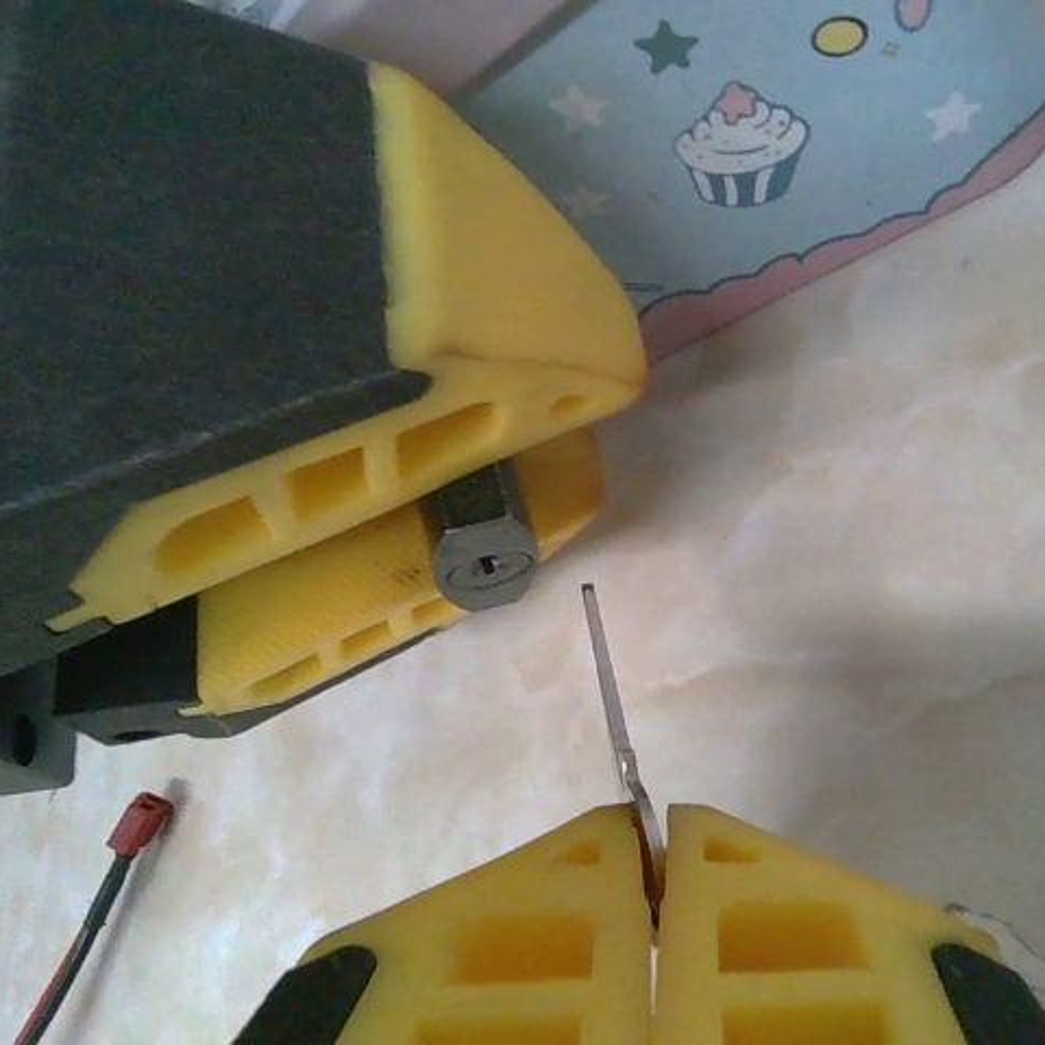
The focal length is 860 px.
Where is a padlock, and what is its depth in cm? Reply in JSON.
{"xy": [482, 551], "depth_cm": 10.7}
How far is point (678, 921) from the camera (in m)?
0.07
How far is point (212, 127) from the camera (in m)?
0.08
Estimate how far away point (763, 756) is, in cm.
11.5
